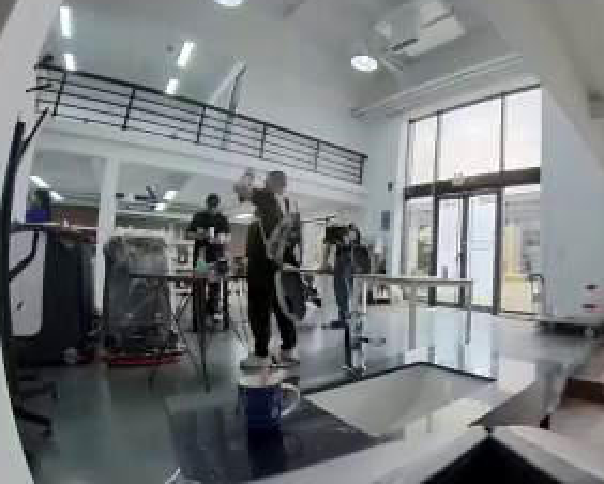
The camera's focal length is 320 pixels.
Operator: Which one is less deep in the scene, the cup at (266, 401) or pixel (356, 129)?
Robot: The cup at (266, 401)
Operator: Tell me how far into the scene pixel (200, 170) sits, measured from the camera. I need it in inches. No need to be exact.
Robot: 195 in
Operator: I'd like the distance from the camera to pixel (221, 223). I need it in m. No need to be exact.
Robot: 4.14 m
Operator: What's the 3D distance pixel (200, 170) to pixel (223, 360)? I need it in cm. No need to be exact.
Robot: 317 cm
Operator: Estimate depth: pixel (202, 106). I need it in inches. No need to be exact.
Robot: 203 in
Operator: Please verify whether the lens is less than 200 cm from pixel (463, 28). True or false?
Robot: False
